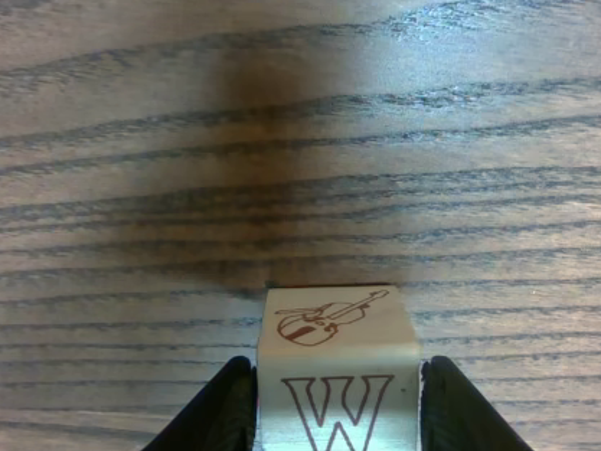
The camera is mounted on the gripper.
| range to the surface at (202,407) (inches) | 3 |
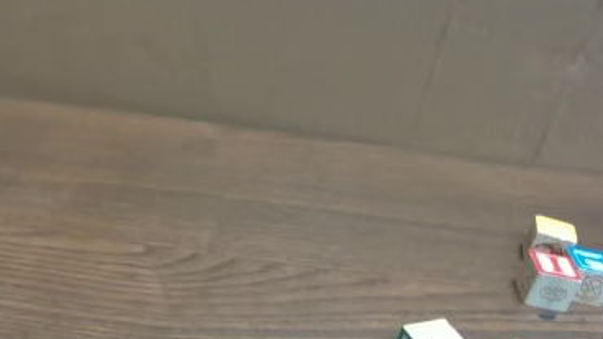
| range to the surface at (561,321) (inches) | 16 |
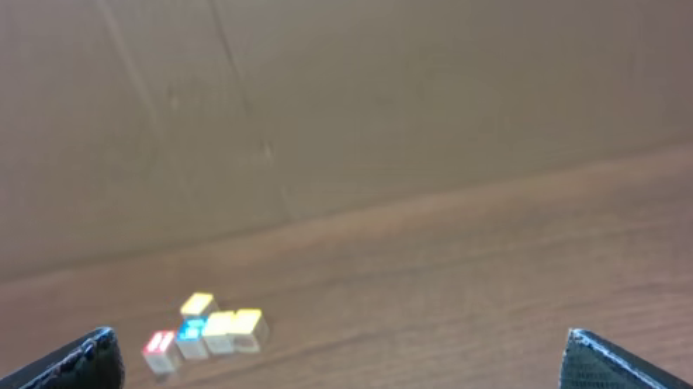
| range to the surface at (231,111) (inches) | 25 |
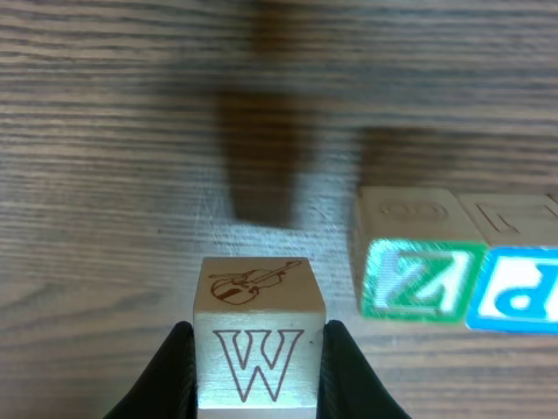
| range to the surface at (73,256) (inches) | 6 |
